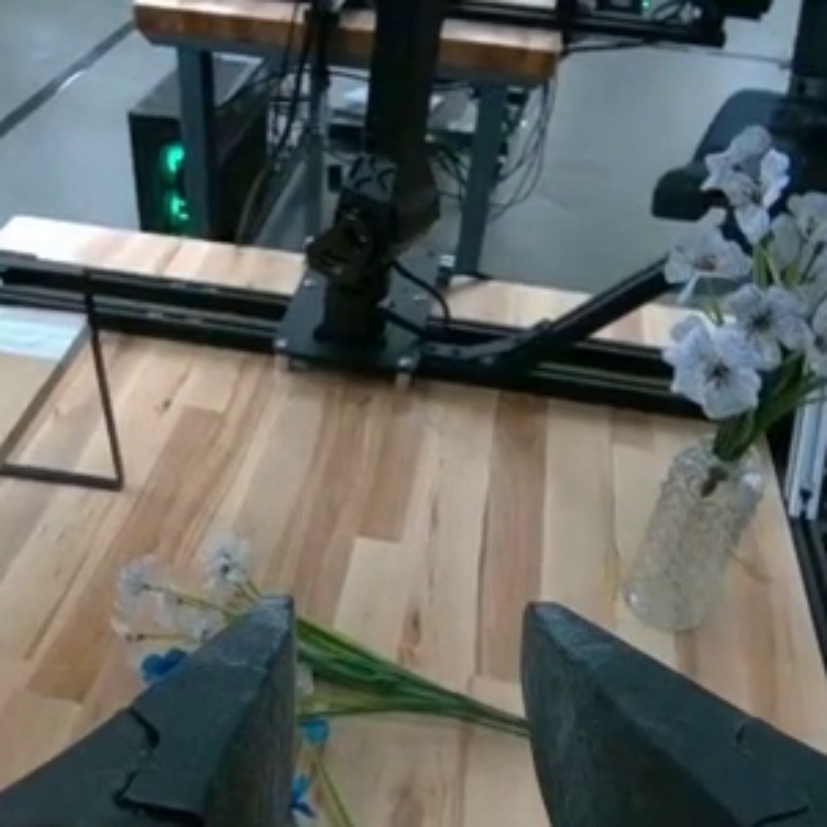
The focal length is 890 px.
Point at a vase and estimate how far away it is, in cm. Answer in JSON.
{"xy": [710, 490], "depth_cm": 51.1}
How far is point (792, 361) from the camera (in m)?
0.429
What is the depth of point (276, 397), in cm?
75.3
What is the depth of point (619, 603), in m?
0.599
